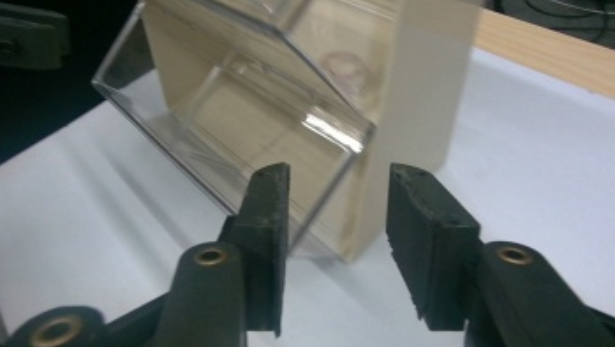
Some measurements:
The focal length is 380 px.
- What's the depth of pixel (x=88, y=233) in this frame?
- 34 cm
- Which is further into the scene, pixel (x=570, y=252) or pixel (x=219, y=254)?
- Pixel (x=570, y=252)
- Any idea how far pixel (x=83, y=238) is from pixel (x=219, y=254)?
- 32 cm
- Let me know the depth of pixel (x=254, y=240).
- 7 cm
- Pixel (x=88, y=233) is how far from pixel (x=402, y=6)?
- 32 cm
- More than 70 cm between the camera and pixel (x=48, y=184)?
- No
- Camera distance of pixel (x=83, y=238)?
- 34 cm
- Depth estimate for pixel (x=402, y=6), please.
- 16 cm
